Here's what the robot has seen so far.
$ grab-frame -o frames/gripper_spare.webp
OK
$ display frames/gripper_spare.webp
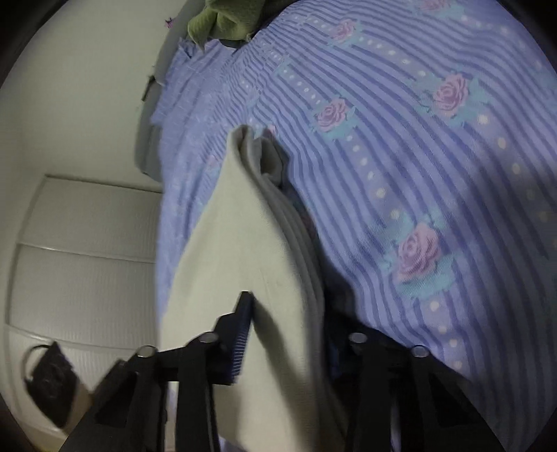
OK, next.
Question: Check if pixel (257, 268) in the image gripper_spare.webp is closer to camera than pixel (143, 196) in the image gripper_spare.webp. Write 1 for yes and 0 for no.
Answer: 1

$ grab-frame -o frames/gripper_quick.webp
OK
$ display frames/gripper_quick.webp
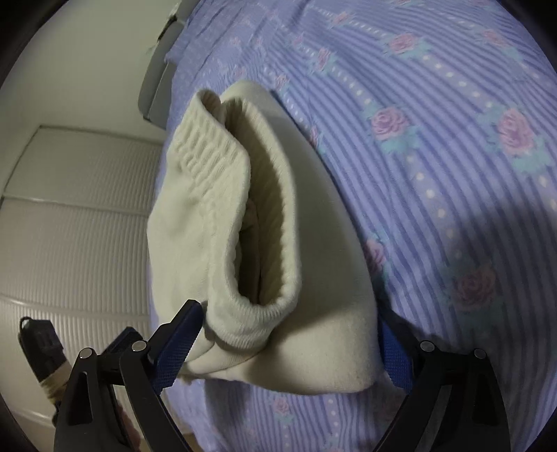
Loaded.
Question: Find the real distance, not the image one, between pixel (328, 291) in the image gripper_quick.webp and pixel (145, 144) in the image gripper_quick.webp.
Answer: 2502 mm

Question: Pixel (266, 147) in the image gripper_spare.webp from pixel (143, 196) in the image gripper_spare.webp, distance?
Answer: 2567 mm

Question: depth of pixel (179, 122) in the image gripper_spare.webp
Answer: 923 mm

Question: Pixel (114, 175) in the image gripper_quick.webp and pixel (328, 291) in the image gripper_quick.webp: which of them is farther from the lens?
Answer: pixel (114, 175) in the image gripper_quick.webp

